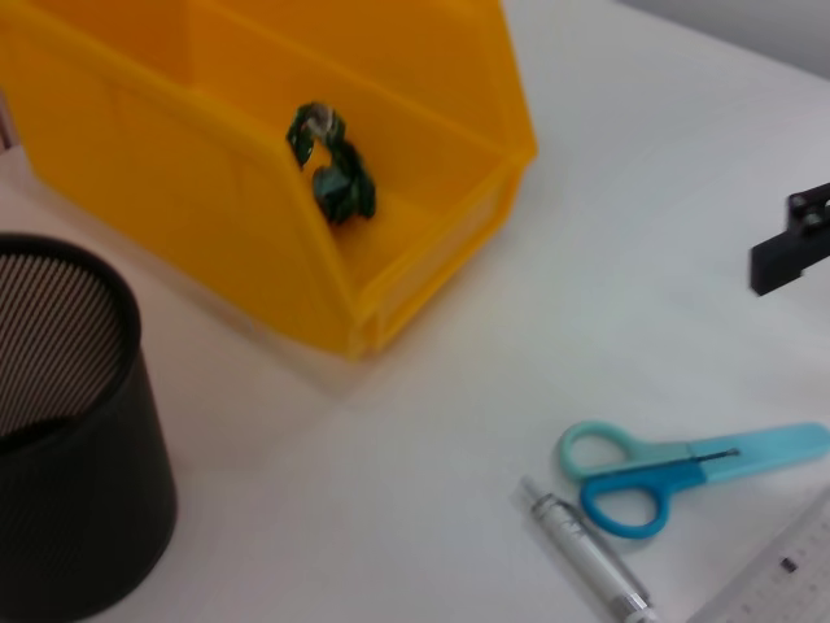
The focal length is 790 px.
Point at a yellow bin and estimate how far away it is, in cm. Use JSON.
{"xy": [153, 107], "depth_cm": 28.2}
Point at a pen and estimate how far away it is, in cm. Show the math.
Location: (586, 550)
Opposite edges: (573, 565), (603, 539)
Span in the image = sqrt((603 - 573)**2 + (565 - 539)**2) = 40 px
Actual span ~ 1.5 cm
Depth = focal length * actual span / span in the image = 790 * 1.5 / 40 = 29.6 cm
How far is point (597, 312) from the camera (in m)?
0.381
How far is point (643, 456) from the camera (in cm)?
32.3
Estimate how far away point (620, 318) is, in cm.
38.0
